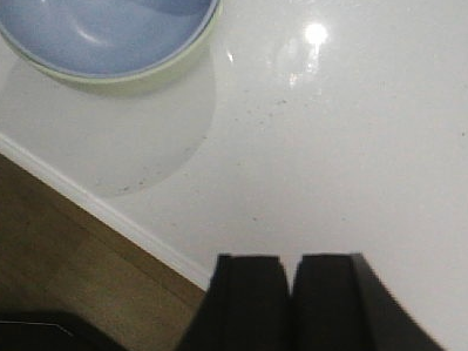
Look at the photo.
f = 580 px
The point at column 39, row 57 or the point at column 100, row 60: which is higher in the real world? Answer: the point at column 39, row 57
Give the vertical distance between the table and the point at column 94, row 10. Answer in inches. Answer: 0.8 inches
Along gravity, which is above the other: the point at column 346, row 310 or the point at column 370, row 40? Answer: the point at column 346, row 310
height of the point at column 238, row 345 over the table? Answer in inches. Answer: 9.8 inches
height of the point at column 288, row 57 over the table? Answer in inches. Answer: 0.0 inches
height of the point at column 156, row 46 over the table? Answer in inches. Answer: 0.9 inches
